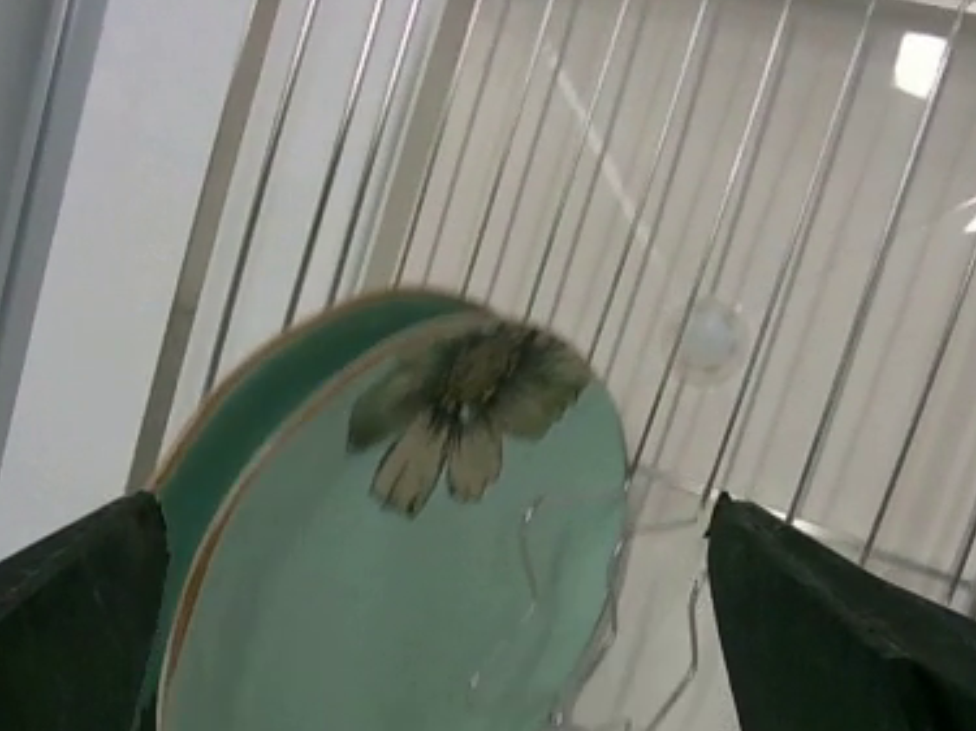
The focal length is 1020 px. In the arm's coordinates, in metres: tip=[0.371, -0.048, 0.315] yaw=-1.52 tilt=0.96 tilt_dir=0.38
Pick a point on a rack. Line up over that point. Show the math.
Rack: pixel (881, 172)
Spot straight below the gripper: (750, 454)
Error right in the image ≈ 0.051 m
Error up in the image ≈ 0.111 m
Image right, in the arm's axes = (cos(yaw), sin(yaw)) = (cos(-1.52), sin(-1.52)) = (0.051, -0.999)
Image up, in the arm's axes = (-sin(yaw), cos(yaw)) = (0.999, 0.051)
Move = error right × image right + error up × image up = 0.051 × (0.051, -0.999) + 0.111 × (0.999, 0.051) = (0.113, -0.045) m
New position = tip + move = (0.371, -0.048) + (0.113, -0.045) = (0.484, -0.093) m
Distance to move = √(0.113² + (-0.045)²) = 0.122 m
Lined up to begin with (within 0.02 m)? 0.122 ≥ 0.02, so no
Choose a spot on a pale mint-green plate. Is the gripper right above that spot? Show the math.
Pale mint-green plate: pixel (368, 654)
Spot straight below the gripper: (750, 454)
Error right in the image ≈ -0.103 m
Error up in the image ≈ -0.062 m
Image right, in the arm's axes = (cos(yaw), sin(yaw)) = (cos(-1.52), sin(-1.52)) = (0.051, -0.999)
Image up, in the arm's axes = (-sin(yaw), cos(yaw)) = (0.999, 0.051)
Move = error right × image right + error up × image up = -0.103 × (0.051, -0.999) + (-0.062) × (0.999, 0.051) = (-0.067, 0.100) m
New position = tip + move = (0.371, -0.048) + (-0.067, 0.100) = (0.304, 0.052) m
Distance to move = √((-0.067)² + 0.100²) = 0.120 m
Lined up (within 0.02 m)? 0.120 ≥ 0.02, so no
